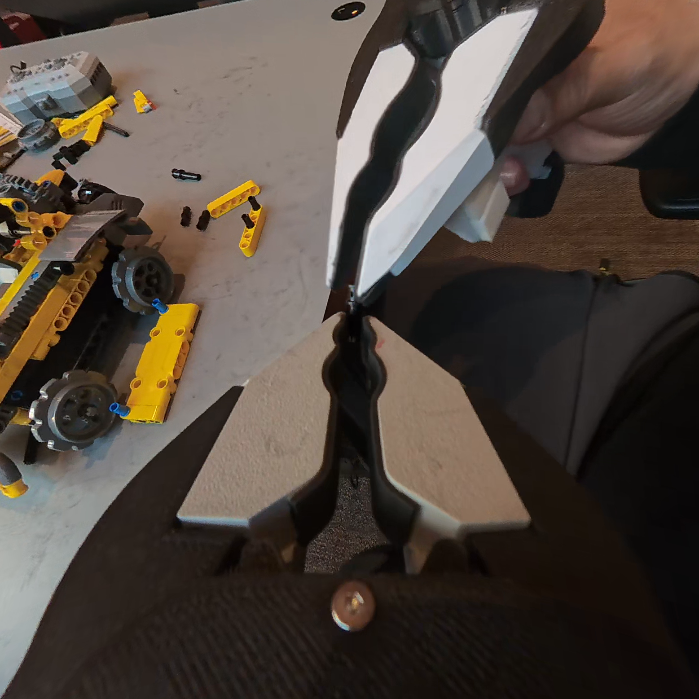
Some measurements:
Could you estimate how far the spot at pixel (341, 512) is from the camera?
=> Roughly 0.196 m.
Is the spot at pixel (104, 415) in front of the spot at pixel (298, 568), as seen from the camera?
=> No.
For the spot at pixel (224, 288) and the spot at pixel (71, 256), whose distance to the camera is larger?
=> The spot at pixel (224, 288).
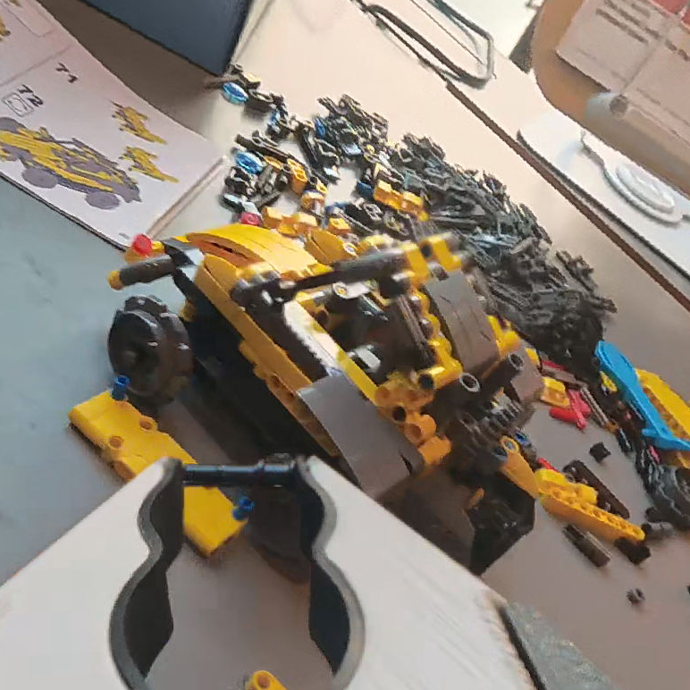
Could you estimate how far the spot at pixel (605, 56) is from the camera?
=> Roughly 0.597 m.
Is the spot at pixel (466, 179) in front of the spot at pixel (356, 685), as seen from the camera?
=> No.
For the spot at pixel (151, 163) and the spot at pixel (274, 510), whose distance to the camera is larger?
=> The spot at pixel (151, 163).
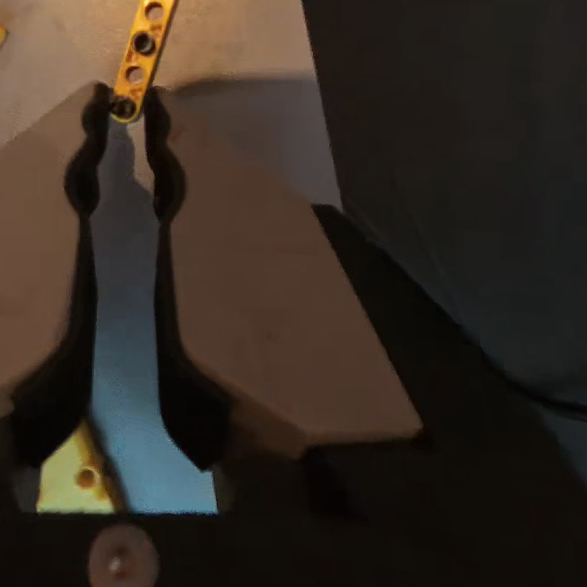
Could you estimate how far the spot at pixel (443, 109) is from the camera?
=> Roughly 0.263 m.
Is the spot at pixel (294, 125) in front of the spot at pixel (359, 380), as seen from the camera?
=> No.
